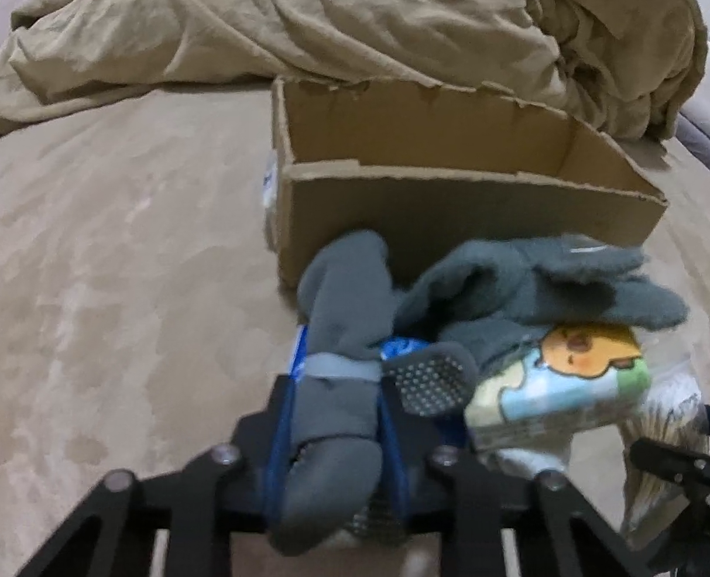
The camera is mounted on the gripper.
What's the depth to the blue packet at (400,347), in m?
about 0.12 m
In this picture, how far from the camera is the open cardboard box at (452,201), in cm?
about 14 cm
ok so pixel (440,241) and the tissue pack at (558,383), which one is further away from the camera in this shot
pixel (440,241)
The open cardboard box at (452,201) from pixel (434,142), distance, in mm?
about 127 mm
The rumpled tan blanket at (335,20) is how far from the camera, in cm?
about 31 cm
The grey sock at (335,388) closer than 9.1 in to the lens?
yes
